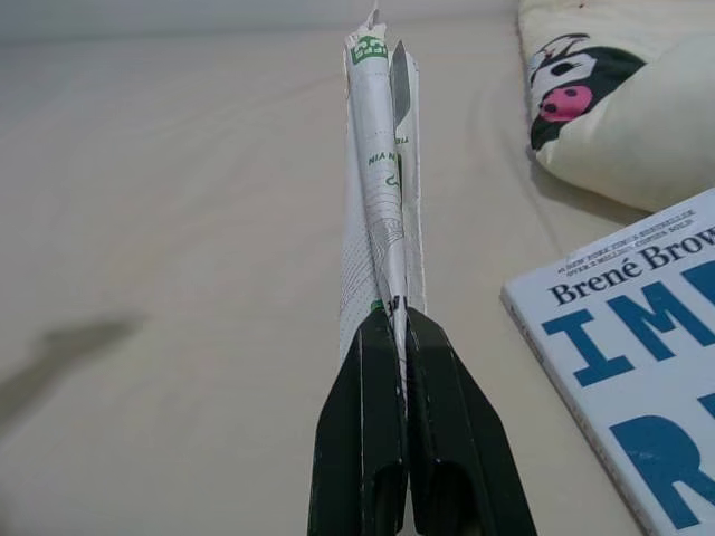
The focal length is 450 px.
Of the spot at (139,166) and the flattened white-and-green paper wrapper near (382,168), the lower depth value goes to the flattened white-and-green paper wrapper near (382,168).
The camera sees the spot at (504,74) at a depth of 56.8 cm.
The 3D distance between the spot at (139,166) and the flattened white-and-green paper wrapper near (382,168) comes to 43.5 cm.
